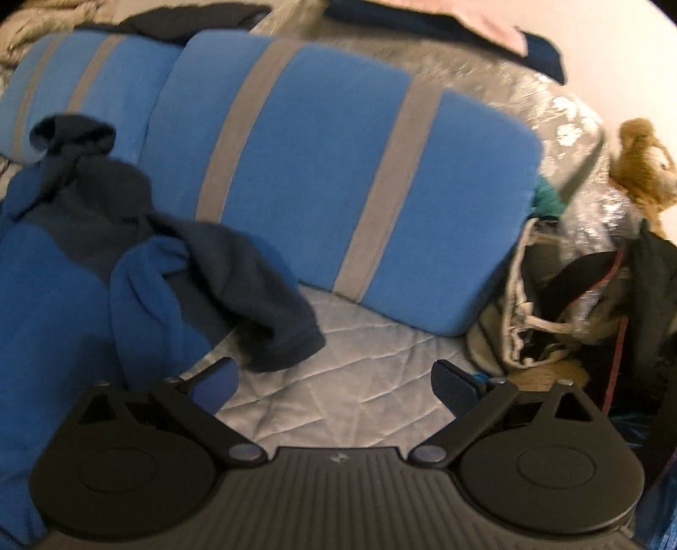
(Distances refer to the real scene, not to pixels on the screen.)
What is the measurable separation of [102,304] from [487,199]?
1.526ft

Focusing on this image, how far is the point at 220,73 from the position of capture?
352 mm

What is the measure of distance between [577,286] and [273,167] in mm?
409

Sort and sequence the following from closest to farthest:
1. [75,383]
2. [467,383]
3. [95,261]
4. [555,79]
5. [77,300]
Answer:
[467,383] < [75,383] < [77,300] < [95,261] < [555,79]

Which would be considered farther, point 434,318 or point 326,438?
point 434,318

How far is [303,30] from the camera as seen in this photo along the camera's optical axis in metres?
0.406

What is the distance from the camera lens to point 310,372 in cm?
31.6

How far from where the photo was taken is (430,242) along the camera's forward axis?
0.378 m

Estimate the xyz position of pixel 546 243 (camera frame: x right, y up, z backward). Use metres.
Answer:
(0.288, 0.057, -0.361)

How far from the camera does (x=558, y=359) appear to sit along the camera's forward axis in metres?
0.315

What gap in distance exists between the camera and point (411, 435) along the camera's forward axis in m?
0.294

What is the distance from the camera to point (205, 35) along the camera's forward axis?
350mm

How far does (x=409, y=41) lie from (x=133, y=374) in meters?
0.574

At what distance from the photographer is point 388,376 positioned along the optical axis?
0.349 metres

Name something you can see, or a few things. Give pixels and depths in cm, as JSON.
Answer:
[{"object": "quilted bed cover", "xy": [364, 381], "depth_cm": 33.2}, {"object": "garment", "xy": [178, 262], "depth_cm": 30.3}]

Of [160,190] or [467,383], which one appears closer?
[467,383]

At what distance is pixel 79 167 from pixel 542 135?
0.725 meters

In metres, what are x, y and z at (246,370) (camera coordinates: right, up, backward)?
(-0.087, -0.084, -0.296)
